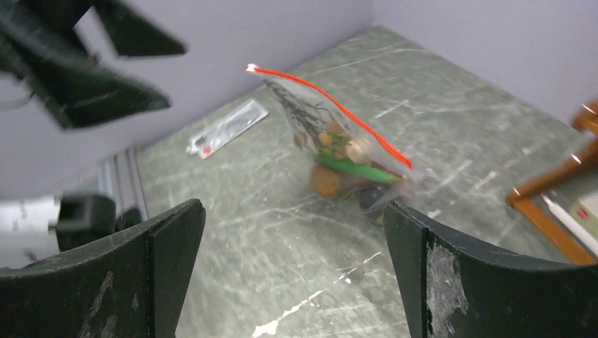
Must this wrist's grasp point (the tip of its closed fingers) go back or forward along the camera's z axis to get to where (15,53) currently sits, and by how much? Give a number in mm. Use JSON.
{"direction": "forward", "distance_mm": 58}

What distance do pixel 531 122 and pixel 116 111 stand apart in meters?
0.61

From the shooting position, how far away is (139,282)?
92 millimetres

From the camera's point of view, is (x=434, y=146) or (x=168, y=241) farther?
(x=434, y=146)

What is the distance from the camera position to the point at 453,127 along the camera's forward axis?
55.3 cm

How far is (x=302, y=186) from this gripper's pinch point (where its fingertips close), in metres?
0.40

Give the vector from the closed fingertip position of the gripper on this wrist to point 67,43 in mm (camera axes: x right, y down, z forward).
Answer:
(-205, -129, 119)

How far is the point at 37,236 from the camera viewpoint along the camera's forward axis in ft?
1.31

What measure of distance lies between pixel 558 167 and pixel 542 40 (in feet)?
0.69

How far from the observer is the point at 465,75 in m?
0.62

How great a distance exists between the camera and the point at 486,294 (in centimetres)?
6.5

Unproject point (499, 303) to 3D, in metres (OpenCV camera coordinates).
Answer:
(0.039, 0.027, 0.061)

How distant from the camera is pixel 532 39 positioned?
1.608 ft

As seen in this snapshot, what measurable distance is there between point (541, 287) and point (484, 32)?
25.47 inches

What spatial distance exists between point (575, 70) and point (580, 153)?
14.4cm

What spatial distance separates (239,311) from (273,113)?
16.20 inches

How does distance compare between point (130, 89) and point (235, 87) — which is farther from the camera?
point (235, 87)

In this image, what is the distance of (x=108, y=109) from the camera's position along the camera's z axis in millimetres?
255

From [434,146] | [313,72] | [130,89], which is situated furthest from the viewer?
[313,72]

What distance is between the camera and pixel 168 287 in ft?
0.36

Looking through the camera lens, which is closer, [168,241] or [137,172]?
[168,241]

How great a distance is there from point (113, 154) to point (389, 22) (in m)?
0.76

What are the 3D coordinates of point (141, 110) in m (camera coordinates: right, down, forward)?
(-0.141, -0.050, 0.262)

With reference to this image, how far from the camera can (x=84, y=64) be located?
0.23 metres

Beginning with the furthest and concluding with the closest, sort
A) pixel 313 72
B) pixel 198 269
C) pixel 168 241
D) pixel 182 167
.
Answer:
1. pixel 313 72
2. pixel 182 167
3. pixel 198 269
4. pixel 168 241

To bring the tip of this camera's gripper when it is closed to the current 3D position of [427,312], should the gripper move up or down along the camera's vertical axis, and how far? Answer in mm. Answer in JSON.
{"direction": "down", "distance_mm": 27}

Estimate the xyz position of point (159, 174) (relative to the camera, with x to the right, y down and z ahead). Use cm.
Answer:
(-31.1, 1.6, 65.1)
